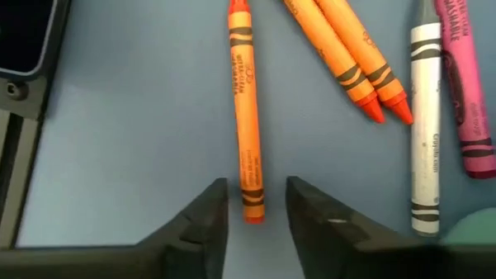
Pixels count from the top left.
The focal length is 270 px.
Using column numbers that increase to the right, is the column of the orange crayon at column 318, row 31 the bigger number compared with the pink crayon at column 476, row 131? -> no
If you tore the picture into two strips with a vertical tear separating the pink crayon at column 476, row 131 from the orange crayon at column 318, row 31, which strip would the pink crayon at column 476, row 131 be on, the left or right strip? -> right
